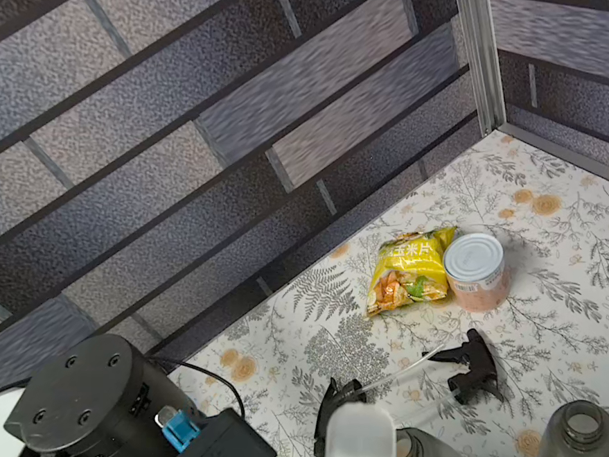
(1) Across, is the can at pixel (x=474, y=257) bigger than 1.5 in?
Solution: yes
